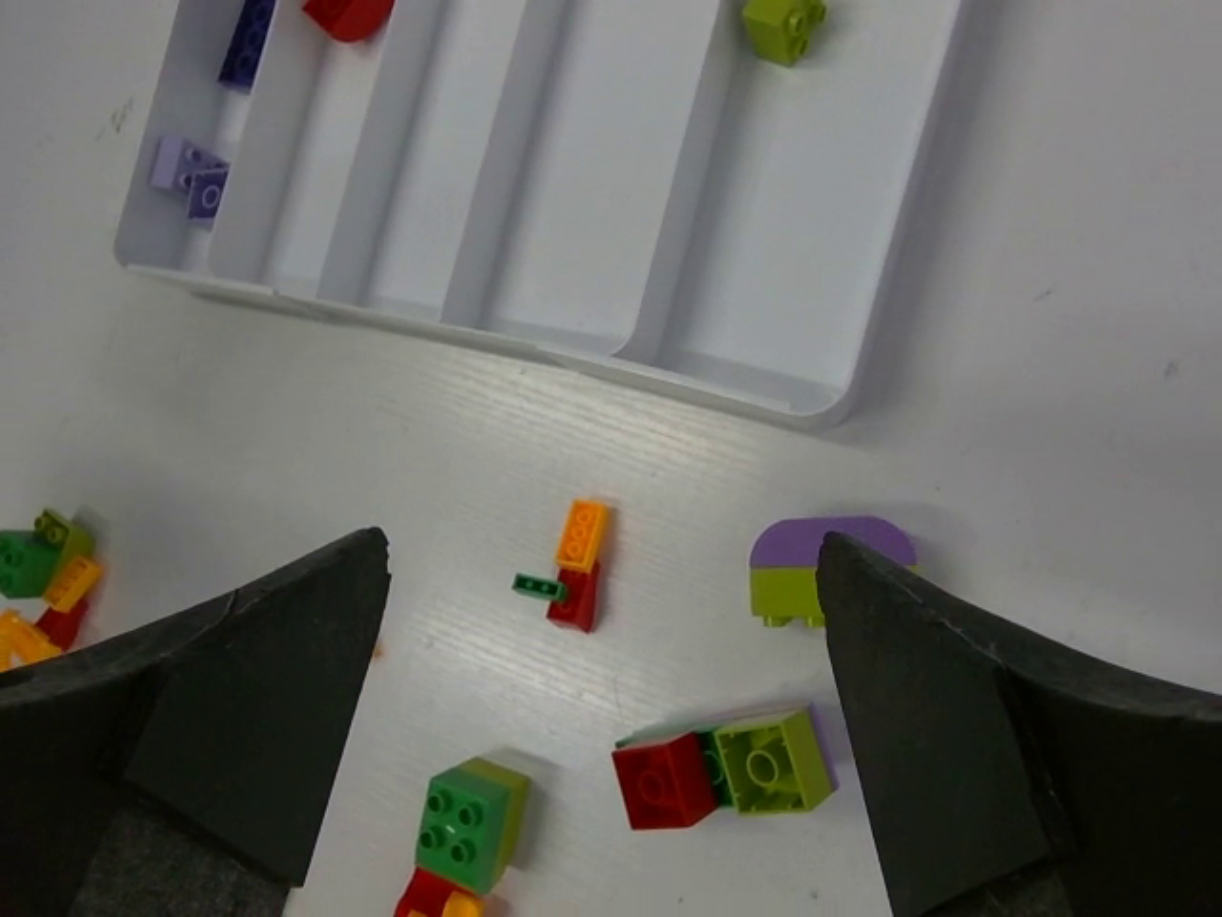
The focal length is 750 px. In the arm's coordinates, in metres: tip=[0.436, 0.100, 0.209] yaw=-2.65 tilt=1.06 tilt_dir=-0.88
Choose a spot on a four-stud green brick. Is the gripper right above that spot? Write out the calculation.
Four-stud green brick: pixel (474, 822)
Spot straight below the gripper: (759, 557)
Error right in the image ≈ -0.123 m
Error up in the image ≈ -0.112 m
Image right, in the arm's axes = (cos(yaw), sin(yaw)) = (cos(-2.65), sin(-2.65)) = (-0.882, -0.472)
Image up, in the arm's axes = (-sin(yaw), cos(yaw)) = (0.472, -0.882)
Move = error right * image right + error up * image up = -0.123 * (-0.882, -0.472) + (-0.112) * (0.472, -0.882) = (0.056, 0.157) m
New position = tip + move = (0.436, 0.100) + (0.056, 0.157) = (0.492, 0.257) m
Distance to move = sqrt(0.056^2 + 0.157^2) = 0.167 m
Lined up (within 0.02 m)? 0.167 >= 0.02, so no
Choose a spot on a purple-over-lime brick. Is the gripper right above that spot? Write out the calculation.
Purple-over-lime brick: pixel (785, 553)
Spot straight below the gripper: (759, 557)
Error right in the image ≈ 0.010 m
Error up in the image ≈ 0.002 m
Image right, in the arm's axes = (cos(yaw), sin(yaw)) = (cos(-2.65), sin(-2.65)) = (-0.882, -0.472)
Image up, in the arm's axes = (-sin(yaw), cos(yaw)) = (0.472, -0.882)
Move = error right * image right + error up * image up = 0.010 * (-0.882, -0.472) + 0.002 * (0.472, -0.882) = (-0.008, -0.006) m
New position = tip + move = (0.436, 0.100) + (-0.008, -0.006) = (0.428, 0.094) m
Distance to move = sqrt((-0.008)^2 + (-0.006)^2) = 0.010 m
Lined up (within 0.02 m)? 0.010 < 0.02, so yes
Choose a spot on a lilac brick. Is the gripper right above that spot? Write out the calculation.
Lilac brick: pixel (191, 169)
Spot straight below the gripper: (759, 557)
Error right in the image ≈ -0.337 m
Error up in the image ≈ 0.234 m
Image right, in the arm's axes = (cos(yaw), sin(yaw)) = (cos(-2.65), sin(-2.65)) = (-0.882, -0.472)
Image up, in the arm's axes = (-sin(yaw), cos(yaw)) = (0.472, -0.882)
Move = error right * image right + error up * image up = -0.337 * (-0.882, -0.472) + 0.234 * (0.472, -0.882) = (0.408, -0.047) m
New position = tip + move = (0.436, 0.100) + (0.408, -0.047) = (0.844, 0.053) m
Distance to move = sqrt(0.408^2 + (-0.047)^2) = 0.411 m
Lined up (within 0.02 m)? 0.411 >= 0.02, so no
